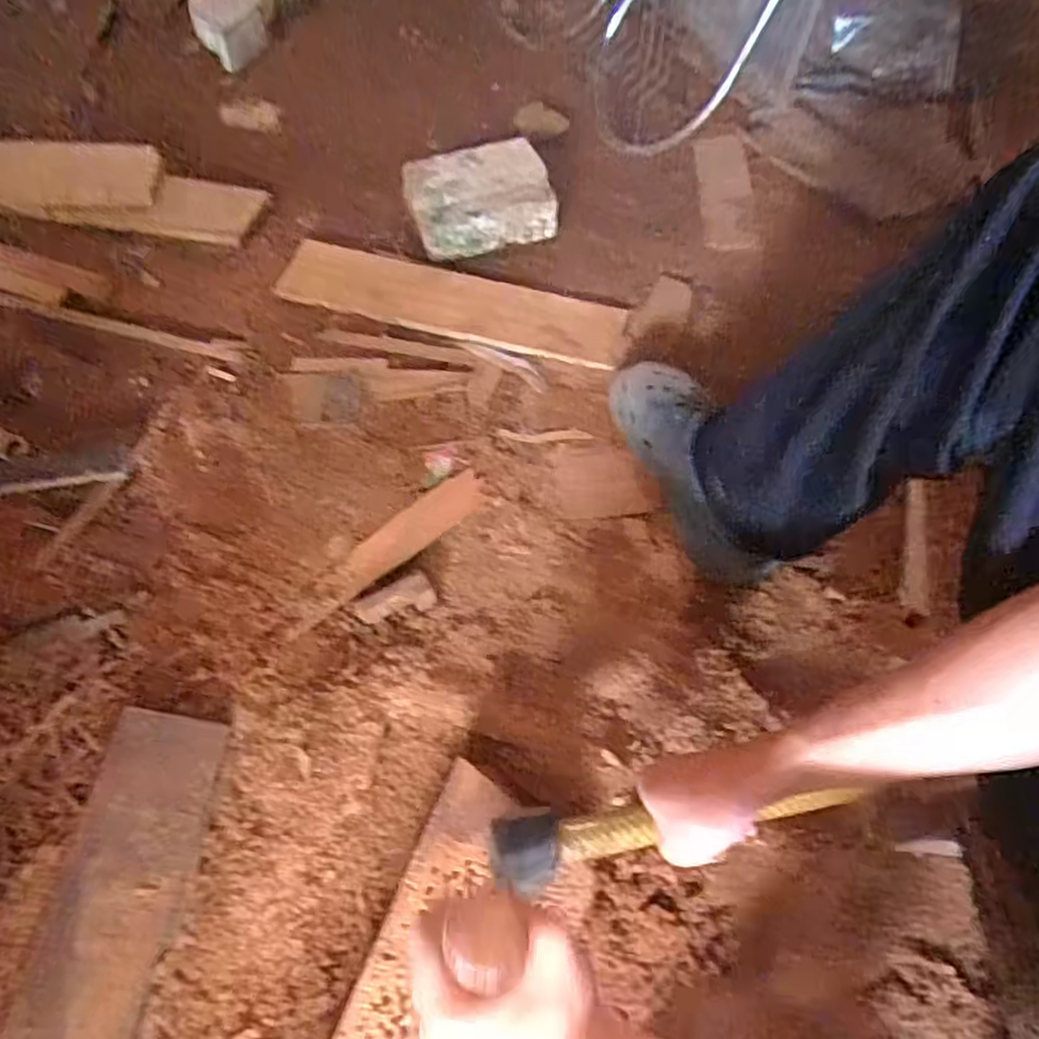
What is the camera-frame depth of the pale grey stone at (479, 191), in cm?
88.6
